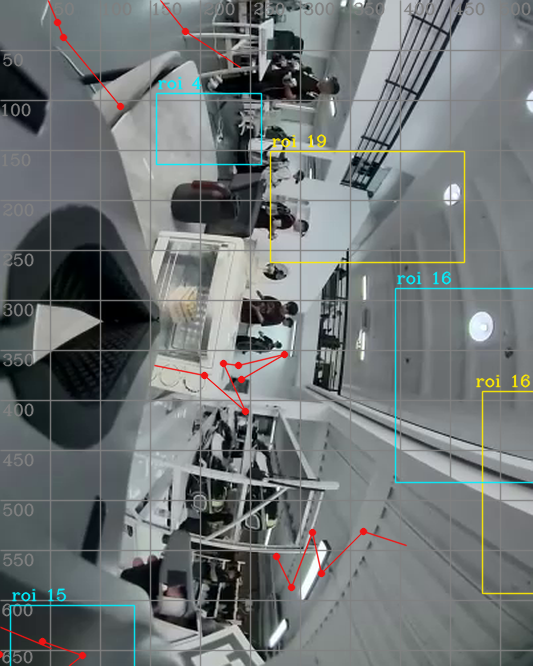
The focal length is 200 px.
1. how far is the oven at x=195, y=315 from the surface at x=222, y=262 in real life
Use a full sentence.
The oven at x=195, y=315 lies at a distance from the surface at x=222, y=262 of about 17 cm.
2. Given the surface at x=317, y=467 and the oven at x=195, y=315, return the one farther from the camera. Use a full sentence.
Comparing how far the surface at x=317, y=467 and the oven at x=195, y=315 are from the camera, the farther is the surface at x=317, y=467.
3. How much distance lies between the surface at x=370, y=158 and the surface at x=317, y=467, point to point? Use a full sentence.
The vector from the surface at x=370, y=158 to the surface at x=317, y=467 has a length of 718 cm.
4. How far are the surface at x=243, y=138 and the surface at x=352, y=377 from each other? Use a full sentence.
distance from the surface at x=243, y=138 to the surface at x=352, y=377 is roughly 715 cm
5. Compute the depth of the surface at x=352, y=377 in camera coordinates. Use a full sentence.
The surface at x=352, y=377 appears at a camera distance of 630 cm.
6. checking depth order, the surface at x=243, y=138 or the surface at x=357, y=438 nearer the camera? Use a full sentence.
Comparing the surface at x=243, y=138 and the surface at x=357, y=438, the smaller distance from the camera belongs to the surface at x=357, y=438.
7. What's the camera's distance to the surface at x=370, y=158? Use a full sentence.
Along the camera's viewing axis, the surface at x=370, y=158 is 378 cm out.
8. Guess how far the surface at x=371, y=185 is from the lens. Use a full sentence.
The surface at x=371, y=185 has a depth from the camera of 461 cm.
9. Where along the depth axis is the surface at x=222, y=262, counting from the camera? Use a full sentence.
From where the picture was taken, the surface at x=222, y=262 is about 49 cm away.
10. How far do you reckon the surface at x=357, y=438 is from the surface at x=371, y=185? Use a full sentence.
The distance separating the surface at x=357, y=438 and the surface at x=371, y=185 is roughly 636 cm.
